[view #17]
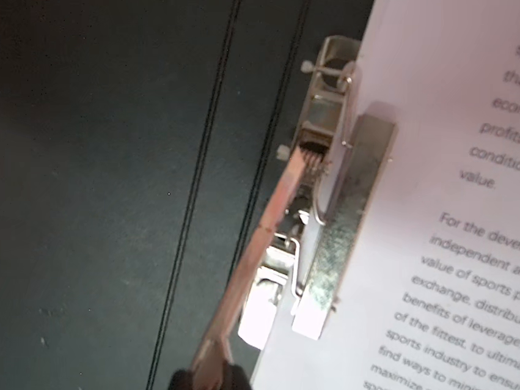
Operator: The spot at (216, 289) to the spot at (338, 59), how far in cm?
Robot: 8 centimetres
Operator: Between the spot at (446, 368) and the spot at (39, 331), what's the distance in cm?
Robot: 15 centimetres
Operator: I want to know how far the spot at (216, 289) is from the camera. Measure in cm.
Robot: 15 centimetres
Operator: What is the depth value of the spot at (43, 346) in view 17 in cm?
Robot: 17 centimetres
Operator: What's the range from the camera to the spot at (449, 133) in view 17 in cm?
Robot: 12 centimetres
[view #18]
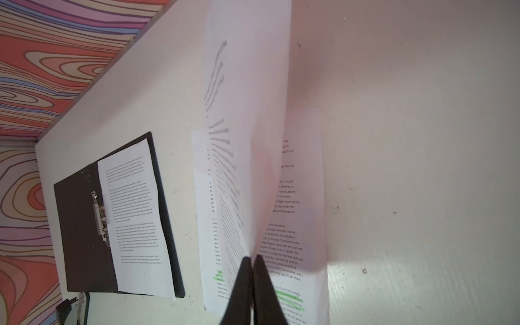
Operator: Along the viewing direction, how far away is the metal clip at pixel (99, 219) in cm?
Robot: 43 centimetres
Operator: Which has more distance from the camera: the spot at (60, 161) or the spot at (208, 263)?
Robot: The spot at (60, 161)
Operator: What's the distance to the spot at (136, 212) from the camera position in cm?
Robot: 39 centimetres
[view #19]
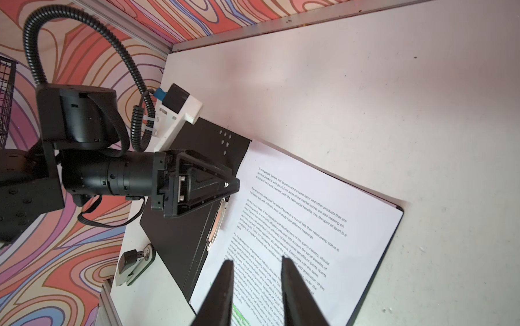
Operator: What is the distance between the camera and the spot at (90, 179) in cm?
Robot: 23 centimetres
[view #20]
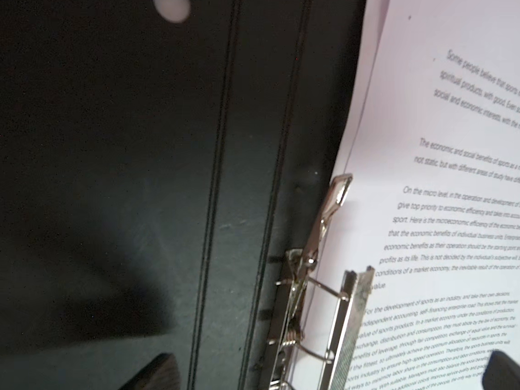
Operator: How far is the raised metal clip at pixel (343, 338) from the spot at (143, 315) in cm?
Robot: 7 centimetres
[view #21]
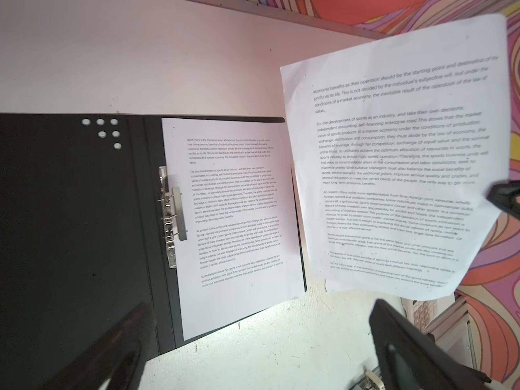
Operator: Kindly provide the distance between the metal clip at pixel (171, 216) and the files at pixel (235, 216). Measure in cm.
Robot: 10 centimetres
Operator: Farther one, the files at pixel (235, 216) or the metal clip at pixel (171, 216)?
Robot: The files
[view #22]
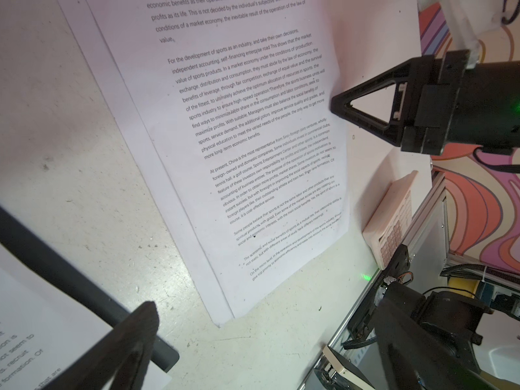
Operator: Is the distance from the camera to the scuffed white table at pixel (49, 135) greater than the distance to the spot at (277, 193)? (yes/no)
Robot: No
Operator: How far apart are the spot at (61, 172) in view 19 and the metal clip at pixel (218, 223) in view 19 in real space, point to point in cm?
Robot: 21 centimetres
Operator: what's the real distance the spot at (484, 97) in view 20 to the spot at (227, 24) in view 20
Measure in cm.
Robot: 11 centimetres
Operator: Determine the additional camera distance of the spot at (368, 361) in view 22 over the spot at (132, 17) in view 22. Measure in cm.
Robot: 31 centimetres
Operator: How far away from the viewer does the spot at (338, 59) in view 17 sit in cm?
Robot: 12 centimetres
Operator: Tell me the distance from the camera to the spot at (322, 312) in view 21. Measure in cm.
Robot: 43 centimetres
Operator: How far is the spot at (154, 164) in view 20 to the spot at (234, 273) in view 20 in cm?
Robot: 4 centimetres
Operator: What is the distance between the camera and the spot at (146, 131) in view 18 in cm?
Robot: 37 centimetres
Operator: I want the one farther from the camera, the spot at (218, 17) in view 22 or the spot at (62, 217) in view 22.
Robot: The spot at (218, 17) in view 22
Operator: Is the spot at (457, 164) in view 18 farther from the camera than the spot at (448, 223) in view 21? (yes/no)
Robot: No
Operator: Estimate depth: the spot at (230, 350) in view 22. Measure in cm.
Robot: 24 centimetres
